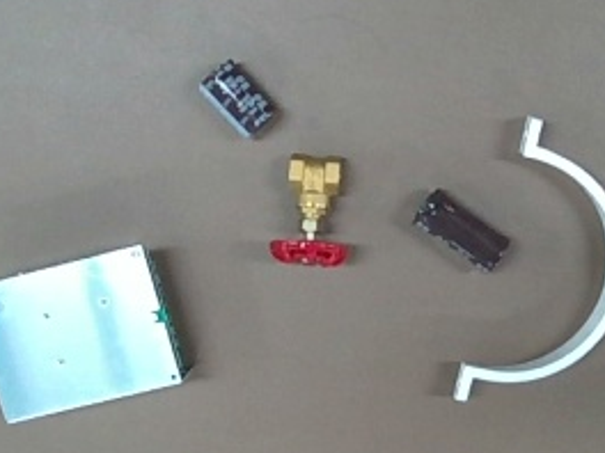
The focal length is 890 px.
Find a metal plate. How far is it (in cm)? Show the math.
Location: (74, 332)
Opposite edges: (58, 265), (92, 403)
Size in pixels = sqrt((92 - 58)**2 + (403 - 265)**2) = 142 px
Physical size ~ 9.7 cm
Distance from the camera = focal length * physical size / size in pixels = 890 * 9.7 / 142 = 60.8 cm
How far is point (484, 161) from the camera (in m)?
0.608
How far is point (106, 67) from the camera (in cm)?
60.8
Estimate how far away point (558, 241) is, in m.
0.615
